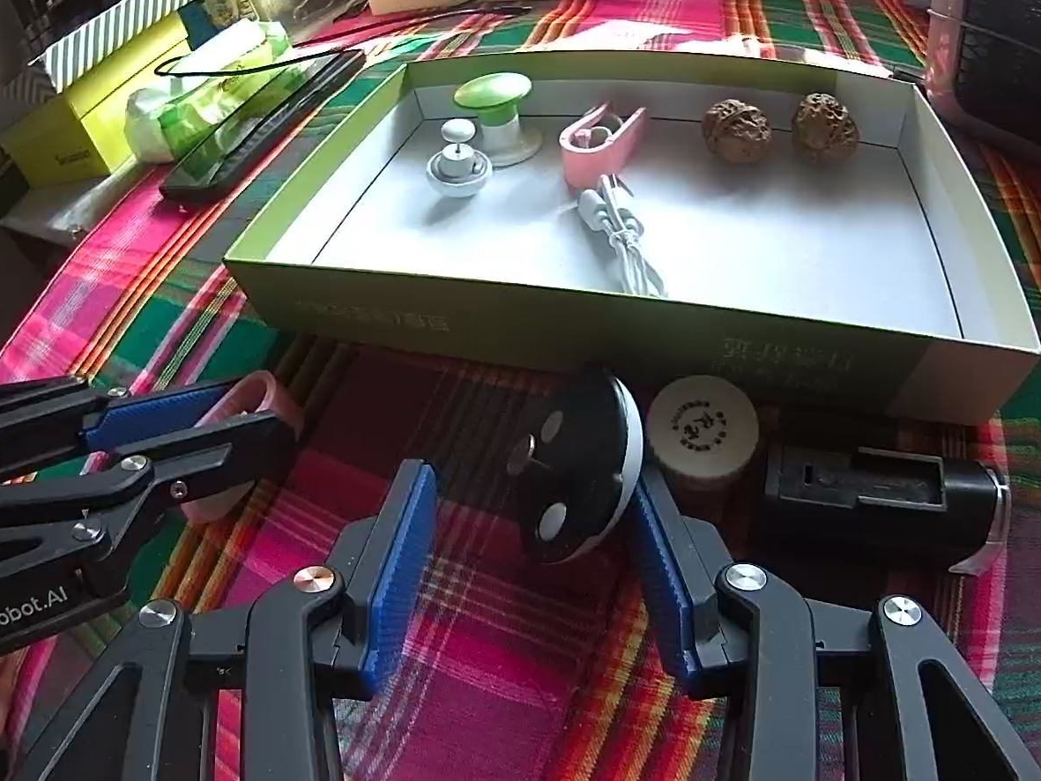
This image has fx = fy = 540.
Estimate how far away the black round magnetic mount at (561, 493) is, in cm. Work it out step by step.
True span ≈ 4.3 cm
Endpoints: (532, 557), (615, 377)
Span in the image = sqrt((615 - 532)^2 + (557 - 377)^2) = 198 px
Depth = focal length * true span / span in the image = 540 * 4.3 / 198 = 11.7 cm
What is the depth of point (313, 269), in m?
0.148
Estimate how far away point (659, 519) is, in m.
0.092
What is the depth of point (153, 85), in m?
0.297
